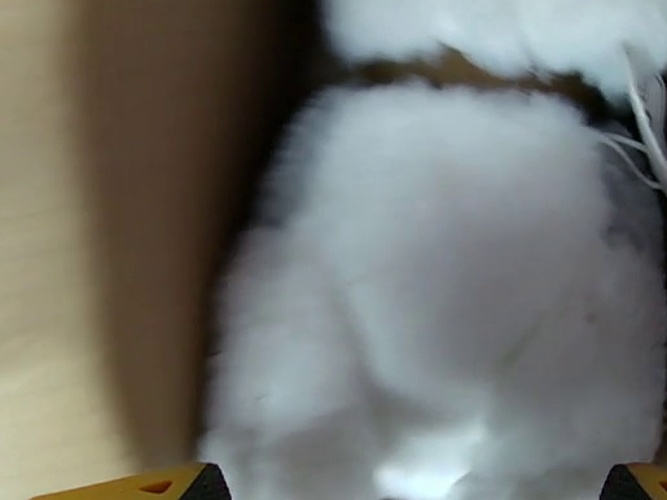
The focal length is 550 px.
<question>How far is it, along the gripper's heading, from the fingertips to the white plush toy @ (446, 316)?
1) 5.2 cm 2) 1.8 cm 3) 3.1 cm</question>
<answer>3)</answer>
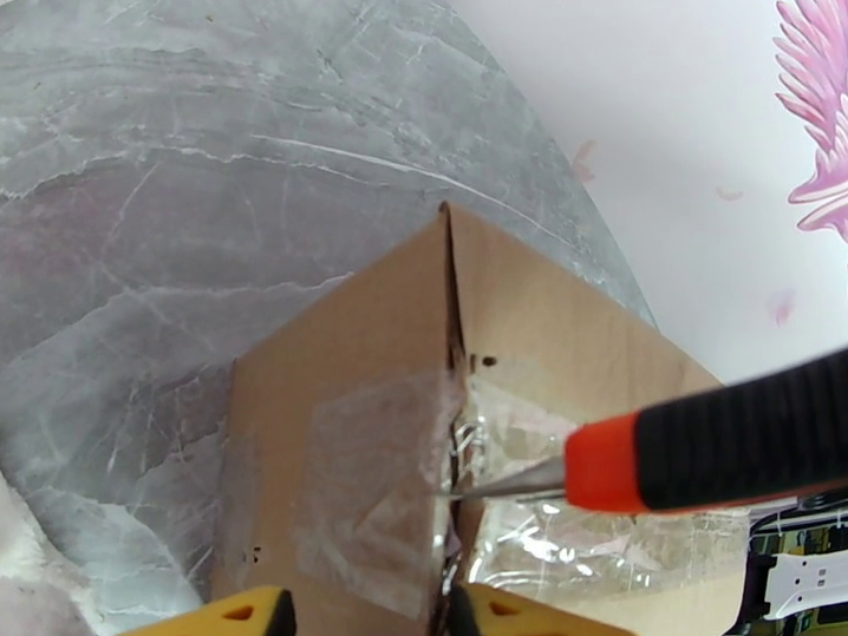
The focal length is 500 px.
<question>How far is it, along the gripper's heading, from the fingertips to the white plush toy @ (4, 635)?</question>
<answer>1.2 cm</answer>
